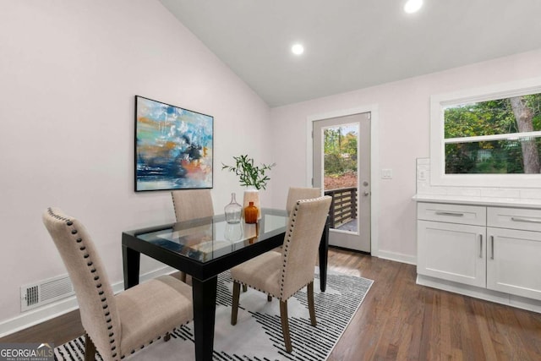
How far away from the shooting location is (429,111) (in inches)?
112

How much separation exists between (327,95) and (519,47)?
79.0 inches

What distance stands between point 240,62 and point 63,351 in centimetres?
332

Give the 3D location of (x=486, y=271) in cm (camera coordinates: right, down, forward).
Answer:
(192, 81, 212)

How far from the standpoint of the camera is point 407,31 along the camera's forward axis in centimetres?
239

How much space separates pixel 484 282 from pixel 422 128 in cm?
172

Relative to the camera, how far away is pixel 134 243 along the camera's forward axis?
1.54 m

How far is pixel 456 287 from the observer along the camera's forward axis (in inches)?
90.8

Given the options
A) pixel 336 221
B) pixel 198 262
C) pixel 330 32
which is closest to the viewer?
pixel 198 262

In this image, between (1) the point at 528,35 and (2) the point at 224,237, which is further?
(1) the point at 528,35

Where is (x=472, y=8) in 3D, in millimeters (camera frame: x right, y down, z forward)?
(1747, -1494, 2066)

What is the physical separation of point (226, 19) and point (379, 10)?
156cm

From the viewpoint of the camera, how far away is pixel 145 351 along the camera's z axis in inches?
59.5

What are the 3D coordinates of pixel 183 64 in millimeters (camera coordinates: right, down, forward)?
(-1013, -1353, 2787)

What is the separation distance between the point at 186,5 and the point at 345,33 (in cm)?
172

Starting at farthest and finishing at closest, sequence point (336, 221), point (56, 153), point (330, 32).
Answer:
point (336, 221) → point (330, 32) → point (56, 153)

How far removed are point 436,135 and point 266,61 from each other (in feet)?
7.50

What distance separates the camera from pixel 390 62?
2.79 metres

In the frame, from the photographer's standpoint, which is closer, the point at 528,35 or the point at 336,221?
the point at 528,35

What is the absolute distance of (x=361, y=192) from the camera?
334cm

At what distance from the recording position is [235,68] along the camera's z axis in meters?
3.39

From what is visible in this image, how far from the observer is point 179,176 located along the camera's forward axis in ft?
8.90
